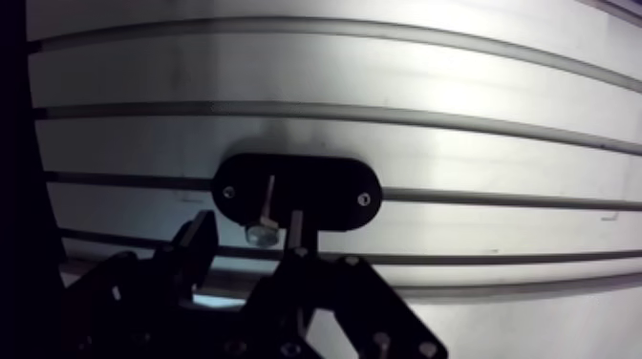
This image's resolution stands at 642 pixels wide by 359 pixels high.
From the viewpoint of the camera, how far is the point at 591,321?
26.8 centimetres

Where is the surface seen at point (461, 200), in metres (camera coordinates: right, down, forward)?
(0.097, 0.008, 0.233)

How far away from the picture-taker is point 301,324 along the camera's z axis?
0.112 m

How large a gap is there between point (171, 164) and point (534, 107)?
23.8 centimetres

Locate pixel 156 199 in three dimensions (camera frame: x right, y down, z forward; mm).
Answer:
(-110, 7, 233)

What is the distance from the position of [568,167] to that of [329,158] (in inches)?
6.88

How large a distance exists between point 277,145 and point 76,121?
5.68 inches

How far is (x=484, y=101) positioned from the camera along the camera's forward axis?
20.3 centimetres

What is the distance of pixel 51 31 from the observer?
0.184 metres

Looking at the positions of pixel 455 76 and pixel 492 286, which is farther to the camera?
pixel 492 286

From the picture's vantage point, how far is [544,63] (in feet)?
0.645

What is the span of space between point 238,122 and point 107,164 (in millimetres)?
101

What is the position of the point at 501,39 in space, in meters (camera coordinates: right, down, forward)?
(0.111, -0.090, 0.187)

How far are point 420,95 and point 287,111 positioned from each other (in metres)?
0.079

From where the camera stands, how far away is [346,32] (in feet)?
0.640

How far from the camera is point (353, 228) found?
223 mm

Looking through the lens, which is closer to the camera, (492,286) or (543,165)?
(543,165)

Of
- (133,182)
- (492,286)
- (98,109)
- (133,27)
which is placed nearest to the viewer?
(133,27)

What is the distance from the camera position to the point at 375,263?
253 mm

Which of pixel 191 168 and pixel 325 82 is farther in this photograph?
pixel 191 168

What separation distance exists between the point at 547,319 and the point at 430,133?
0.207 m

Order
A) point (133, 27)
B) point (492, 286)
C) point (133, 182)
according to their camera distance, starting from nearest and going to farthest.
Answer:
point (133, 27), point (133, 182), point (492, 286)

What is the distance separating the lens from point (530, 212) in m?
0.233
